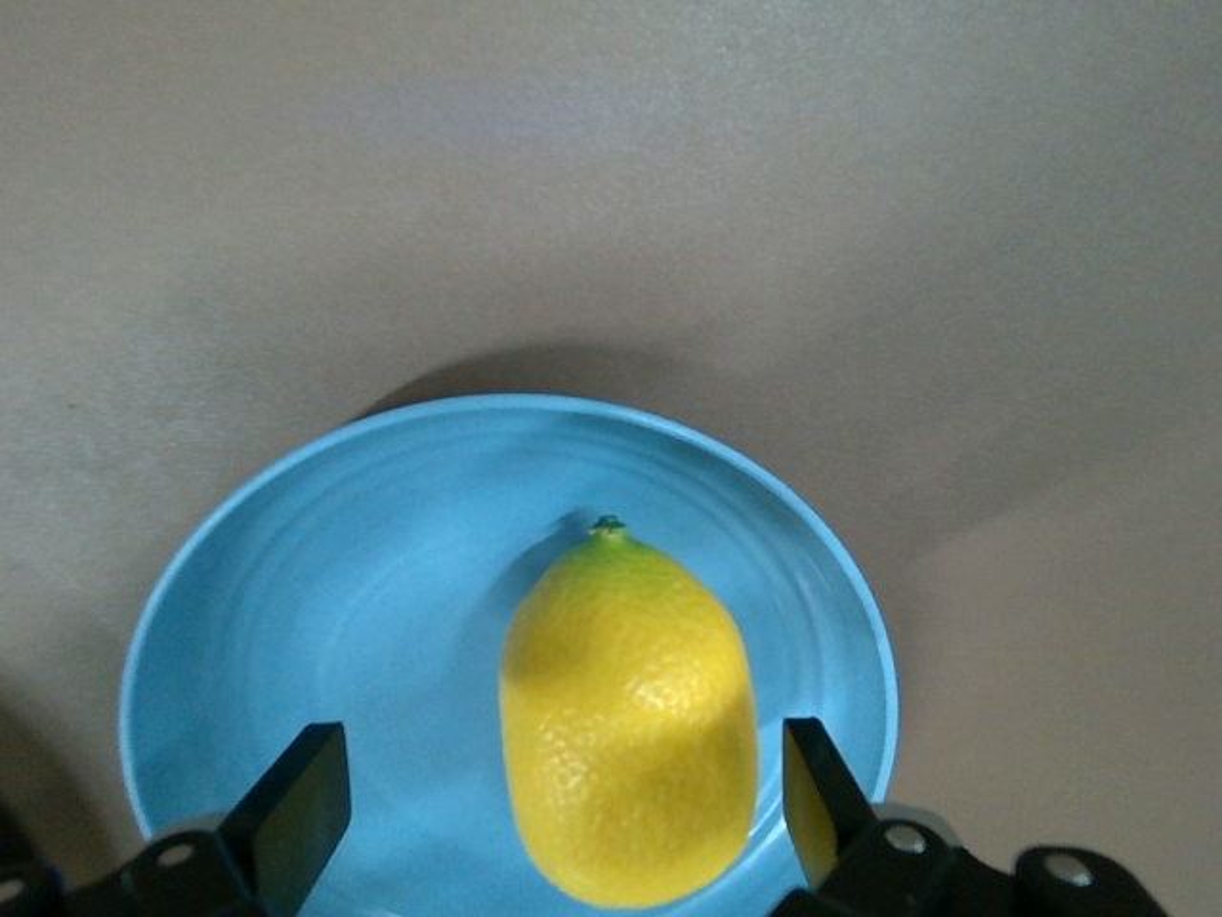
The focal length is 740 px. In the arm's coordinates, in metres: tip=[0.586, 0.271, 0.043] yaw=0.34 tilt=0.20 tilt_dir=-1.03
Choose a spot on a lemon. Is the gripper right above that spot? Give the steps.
Lemon: pixel (629, 717)
Spot straight below the gripper: (567, 730)
Error right in the picture: about 0.013 m
Error up in the picture: about 0.008 m
Picture right, in the arm's axes = (cos(yaw), sin(yaw)) = (cos(0.34), sin(0.34)) = (0.943, 0.333)
Picture up, in the arm's axes = (-sin(yaw), cos(yaw)) = (-0.333, 0.943)
Move = error right * picture right + error up * picture up = 0.013 * (0.943, 0.333) + 0.008 * (-0.333, 0.943) = (0.010, 0.012) m
New position = tip + move = (0.586, 0.271) + (0.010, 0.012) = (0.596, 0.283) m
Length of the move = sqrt(0.010^2 + 0.012^2) = 0.016 m
Lined up (within 0.02 m)? 0.016 < 0.02, so yes
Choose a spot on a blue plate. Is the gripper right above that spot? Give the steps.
Blue plate: pixel (287, 614)
Spot straight below the gripper: (567, 730)
Error right in the picture: about -0.078 m
Error up in the picture: about 0.005 m
Picture right, in the arm's axes = (cos(yaw), sin(yaw)) = (cos(0.34), sin(0.34)) = (0.943, 0.333)
Picture up, in the arm's axes = (-sin(yaw), cos(yaw)) = (-0.333, 0.943)
Move = error right * picture right + error up * picture up = -0.078 * (0.943, 0.333) + 0.005 * (-0.333, 0.943) = (-0.075, -0.021) m
New position = tip + move = (0.586, 0.271) + (-0.075, -0.021) = (0.511, 0.250) m
Length of the move = sqrt((-0.075)^2 + (-0.021)^2) = 0.078 m
Lined up (within 0.02 m)? 0.078 >= 0.02, so no
